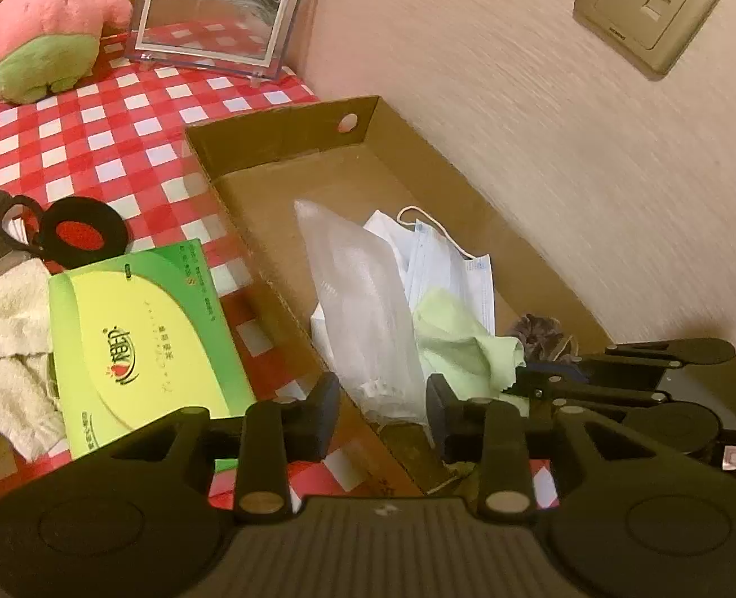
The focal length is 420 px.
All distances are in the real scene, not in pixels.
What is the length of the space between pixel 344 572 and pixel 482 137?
36.2 cm

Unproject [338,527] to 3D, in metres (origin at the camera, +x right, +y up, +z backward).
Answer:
(-0.005, -0.033, -0.055)

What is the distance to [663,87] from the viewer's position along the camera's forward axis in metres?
0.203

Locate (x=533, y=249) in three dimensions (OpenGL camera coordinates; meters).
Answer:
(0.141, 0.041, -0.338)

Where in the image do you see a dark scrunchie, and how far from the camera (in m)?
[537,332], 0.330 m

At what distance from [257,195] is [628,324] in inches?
13.38

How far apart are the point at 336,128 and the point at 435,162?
0.364 feet

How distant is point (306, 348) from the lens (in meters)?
0.239

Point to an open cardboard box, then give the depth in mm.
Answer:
(284, 132), 371 mm

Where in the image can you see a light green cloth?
(464, 341)

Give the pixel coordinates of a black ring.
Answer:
(81, 234)

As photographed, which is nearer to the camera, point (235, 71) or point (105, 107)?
point (105, 107)

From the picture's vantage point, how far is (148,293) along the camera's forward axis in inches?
7.79

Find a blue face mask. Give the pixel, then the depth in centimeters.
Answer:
[453,273], 35.0 centimeters

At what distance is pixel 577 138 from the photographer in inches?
10.75

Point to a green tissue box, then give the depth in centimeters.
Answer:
(137,341), 18.2 centimeters

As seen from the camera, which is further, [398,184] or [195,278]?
[398,184]

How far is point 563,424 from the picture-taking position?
8.3cm

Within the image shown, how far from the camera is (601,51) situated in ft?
0.747

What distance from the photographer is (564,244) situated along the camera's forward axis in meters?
0.317

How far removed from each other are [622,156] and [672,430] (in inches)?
7.91

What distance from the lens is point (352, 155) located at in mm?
436

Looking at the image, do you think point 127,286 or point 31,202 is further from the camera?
point 31,202
